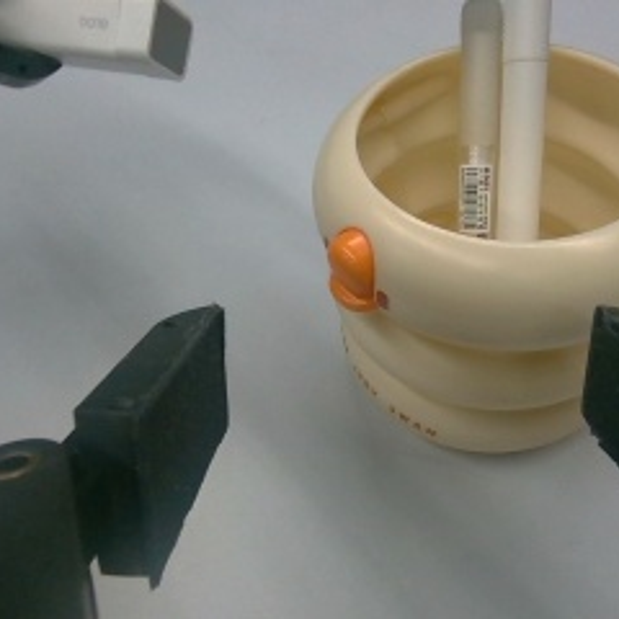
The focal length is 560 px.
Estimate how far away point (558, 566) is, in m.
0.171
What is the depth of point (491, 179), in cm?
16.4
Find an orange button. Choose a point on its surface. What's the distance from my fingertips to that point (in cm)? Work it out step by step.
Where the fingertips would meet: at (398, 351), depth ≈ 11.2 cm
Orange button: at (349, 251), depth ≈ 13.1 cm
Forward = object depth − fingertip depth = 13.1 − 11.2 = 1.9 cm
Right of the fingertips ≈ -1.0 cm
Down from the fingertips ≈ -2.2 cm
Distance = √(forward² + right² + down²) = √(1.9² + (-1.0)² + (-2.2)²) = 3.1 cm
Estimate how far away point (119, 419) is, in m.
0.066
